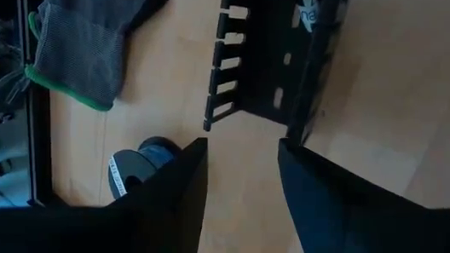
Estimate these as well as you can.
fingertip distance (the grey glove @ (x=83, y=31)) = 7.4 in
